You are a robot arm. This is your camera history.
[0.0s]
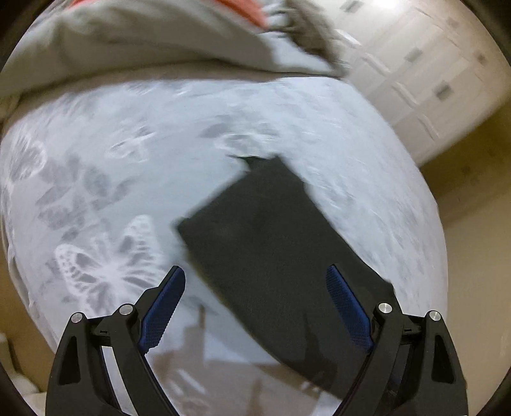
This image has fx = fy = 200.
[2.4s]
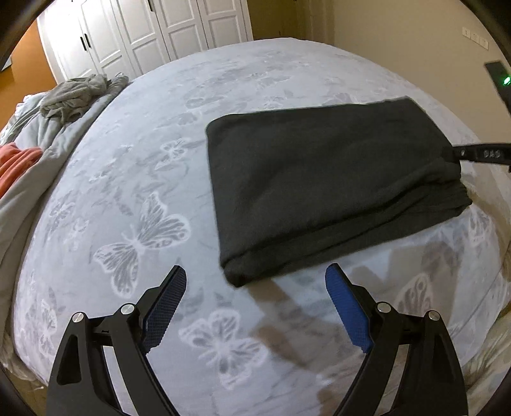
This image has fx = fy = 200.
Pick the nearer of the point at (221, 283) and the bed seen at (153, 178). the point at (221, 283)
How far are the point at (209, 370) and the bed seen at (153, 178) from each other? approximately 10 in
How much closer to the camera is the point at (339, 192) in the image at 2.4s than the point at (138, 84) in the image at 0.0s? 3 in
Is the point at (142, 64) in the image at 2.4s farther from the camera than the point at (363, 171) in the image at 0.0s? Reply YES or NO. YES
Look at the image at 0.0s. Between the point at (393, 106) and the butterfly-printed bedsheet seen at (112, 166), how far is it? approximately 91 in
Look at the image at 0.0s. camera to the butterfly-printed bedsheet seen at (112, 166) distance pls approximately 7 in
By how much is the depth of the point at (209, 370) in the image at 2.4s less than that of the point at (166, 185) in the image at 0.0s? 3 in
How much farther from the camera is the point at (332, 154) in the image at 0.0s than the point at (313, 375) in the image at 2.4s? 12 in
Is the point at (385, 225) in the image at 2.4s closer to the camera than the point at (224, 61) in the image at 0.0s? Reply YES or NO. YES
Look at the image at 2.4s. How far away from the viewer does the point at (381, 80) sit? approximately 16 in
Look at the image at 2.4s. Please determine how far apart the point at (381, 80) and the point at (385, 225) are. approximately 21 in
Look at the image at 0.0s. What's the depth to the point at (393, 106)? approximately 57 in
